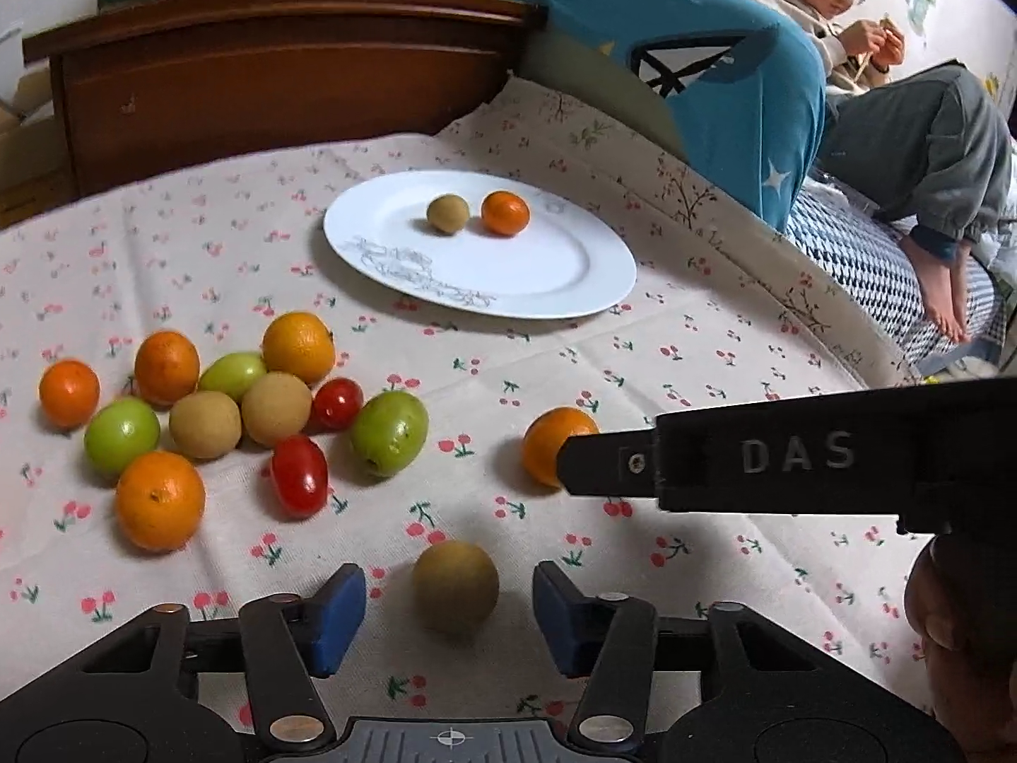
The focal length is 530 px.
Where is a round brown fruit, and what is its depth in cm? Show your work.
Position in the image: (454, 585)
Endpoints: (413, 590), (499, 590)
Size in the image = 499 - 413 = 86 px
Physical size ≈ 2.5 cm
Distance from the camera = focal length · physical size / size in the image = 530 · 2.5 / 86 = 15.4 cm
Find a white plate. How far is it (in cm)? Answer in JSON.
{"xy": [521, 285], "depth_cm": 29.9}
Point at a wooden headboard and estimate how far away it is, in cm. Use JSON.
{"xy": [275, 80], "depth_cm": 37.3}
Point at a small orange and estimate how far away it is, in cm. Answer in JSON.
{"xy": [506, 212], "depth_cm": 32.4}
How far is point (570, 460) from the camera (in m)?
0.15
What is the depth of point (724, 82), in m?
0.27
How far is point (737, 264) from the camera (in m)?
0.33
